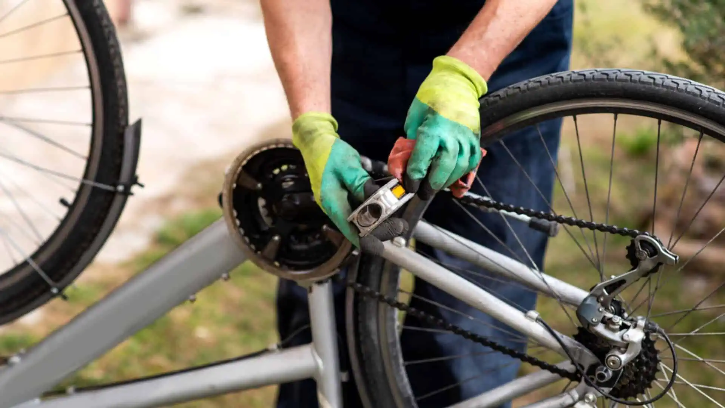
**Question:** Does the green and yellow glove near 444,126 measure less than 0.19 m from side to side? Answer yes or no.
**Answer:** Yes

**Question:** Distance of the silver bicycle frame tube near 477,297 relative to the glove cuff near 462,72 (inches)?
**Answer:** ~11.7 in

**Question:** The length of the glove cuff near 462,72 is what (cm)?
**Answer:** ~7.4 cm

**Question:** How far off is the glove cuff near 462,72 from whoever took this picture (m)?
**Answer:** ~1.366 m

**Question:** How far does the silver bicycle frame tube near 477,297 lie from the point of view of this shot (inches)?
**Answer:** ~57.6 in

